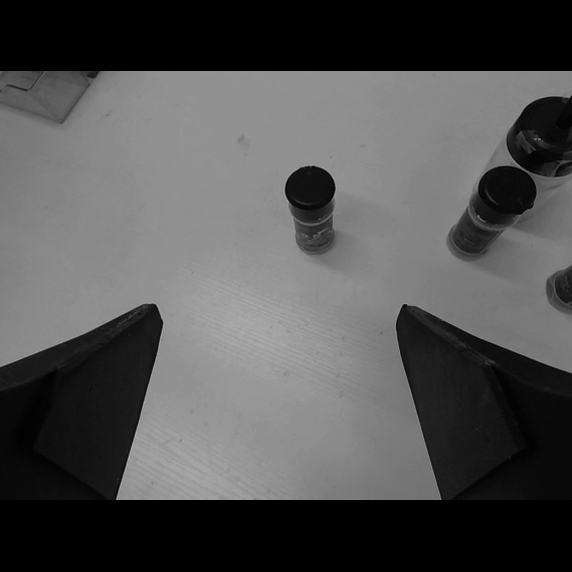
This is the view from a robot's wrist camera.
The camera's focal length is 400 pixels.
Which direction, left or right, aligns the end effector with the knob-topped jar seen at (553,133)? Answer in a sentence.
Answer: To bring the tool in line with the knob-topped jar seen at (553,133), nudge it right.
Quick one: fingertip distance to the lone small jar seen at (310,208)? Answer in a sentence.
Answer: The Euclidean distance from the gripper fingertips to the lone small jar seen at (310,208) is 18 centimetres.
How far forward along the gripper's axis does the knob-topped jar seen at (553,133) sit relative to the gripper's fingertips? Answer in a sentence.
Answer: Counting only the direction the gripper points, the knob-topped jar seen at (553,133) is ahead of the jaw tips by 19 centimetres.
